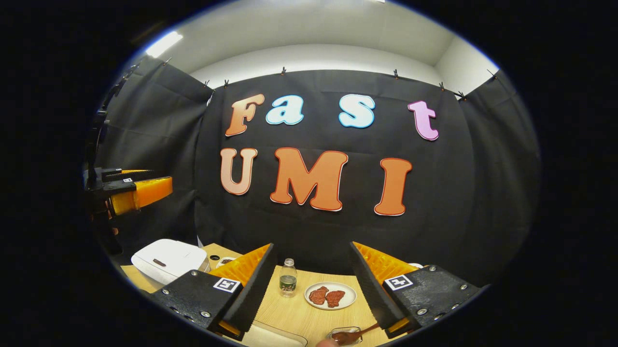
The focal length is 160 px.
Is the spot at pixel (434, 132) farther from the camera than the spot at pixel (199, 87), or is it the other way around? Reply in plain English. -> The spot at pixel (199, 87) is the more distant one.
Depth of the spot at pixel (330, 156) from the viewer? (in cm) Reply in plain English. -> 73.8 centimetres.
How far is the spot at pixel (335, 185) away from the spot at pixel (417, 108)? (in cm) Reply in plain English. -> approx 72.0 centimetres
